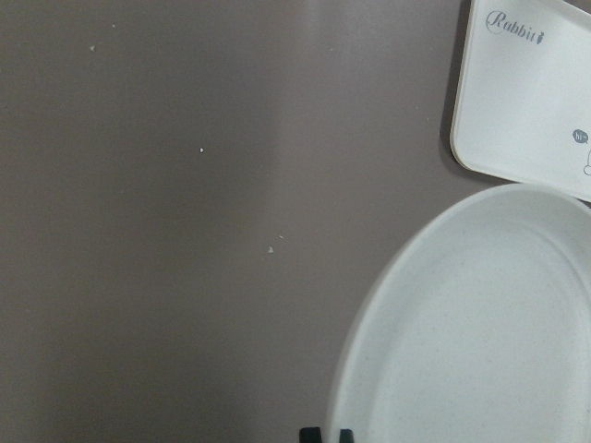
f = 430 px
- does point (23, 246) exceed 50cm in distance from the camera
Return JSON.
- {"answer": false}
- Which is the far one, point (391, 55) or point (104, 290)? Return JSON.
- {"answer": "point (391, 55)"}
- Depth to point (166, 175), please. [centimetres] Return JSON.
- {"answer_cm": 35.8}
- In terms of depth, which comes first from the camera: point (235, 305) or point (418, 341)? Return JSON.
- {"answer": "point (418, 341)"}
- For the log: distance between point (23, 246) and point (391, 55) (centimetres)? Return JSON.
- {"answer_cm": 36.8}
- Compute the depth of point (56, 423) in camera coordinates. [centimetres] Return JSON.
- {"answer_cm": 33.6}
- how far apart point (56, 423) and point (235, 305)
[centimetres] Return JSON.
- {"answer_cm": 16.5}
